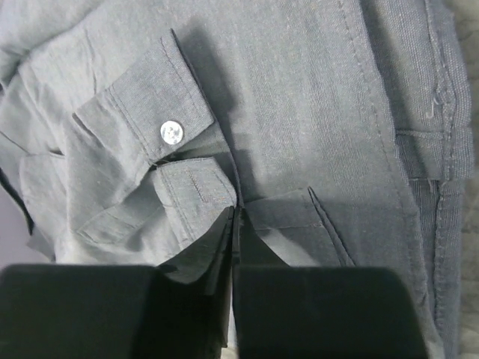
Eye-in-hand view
the small button at (172, 130) to the grey cloth at (319, 111) dist: 72 mm
the small button at (172, 130) camera distance: 145 mm
required jaw opening for the small button at (172, 130): 12 mm
